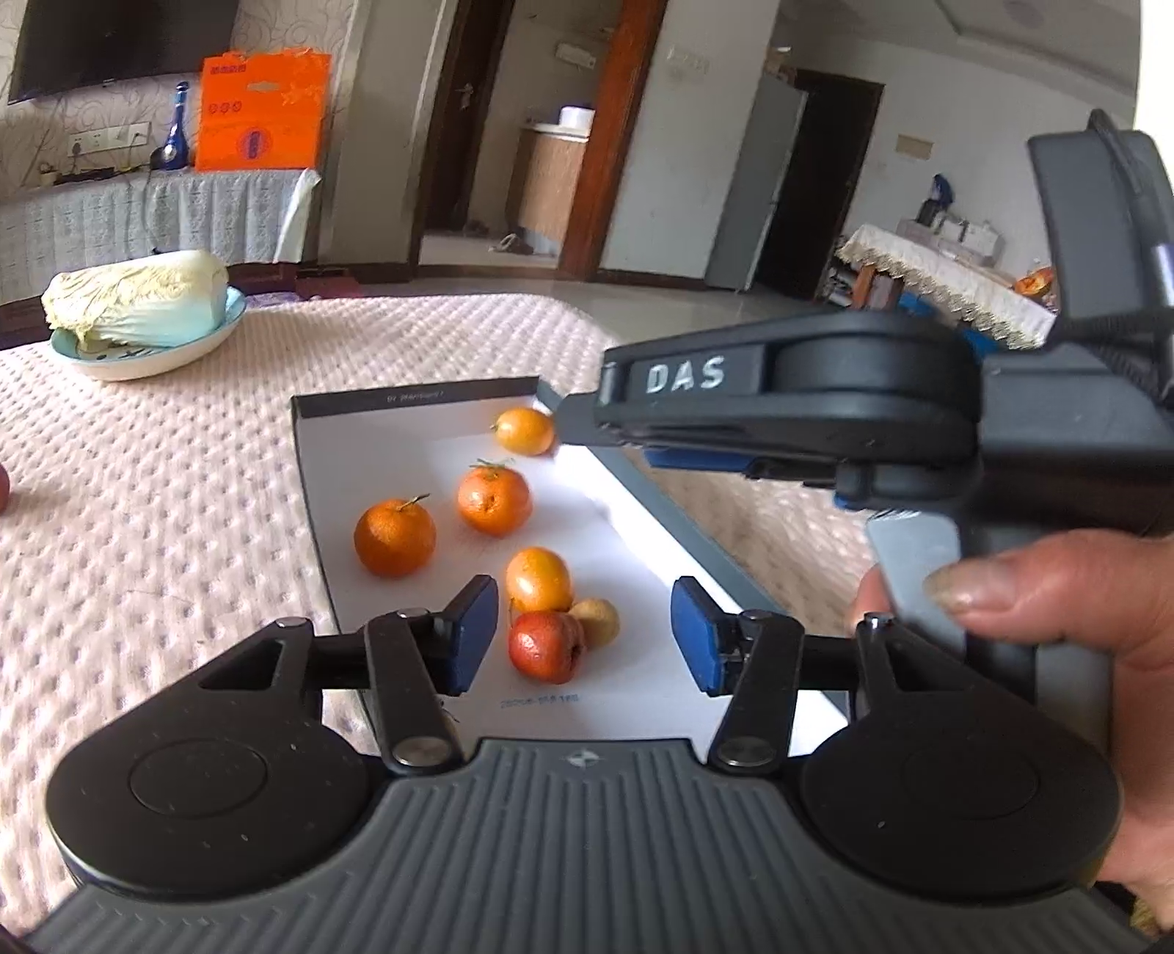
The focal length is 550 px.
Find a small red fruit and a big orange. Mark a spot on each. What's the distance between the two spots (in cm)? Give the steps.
Small red fruit: at (548, 643), depth: about 20.8 cm
Big orange: at (397, 531), depth: about 23.6 cm
Gap across the image: about 8.1 cm
Depth gap = 23.6 - 20.8 = 2.8 cm
Distance = sqrt(gap across the image^2 + depth gap^2) = sqrt(8.1^2 + 2.8^2) = 8.6 cm
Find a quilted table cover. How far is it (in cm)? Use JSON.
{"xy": [156, 534], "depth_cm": 22.6}
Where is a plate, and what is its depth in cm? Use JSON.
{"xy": [144, 365], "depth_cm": 31.8}
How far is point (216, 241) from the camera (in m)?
1.310
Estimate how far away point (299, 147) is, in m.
1.297
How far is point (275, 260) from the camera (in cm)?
146.4
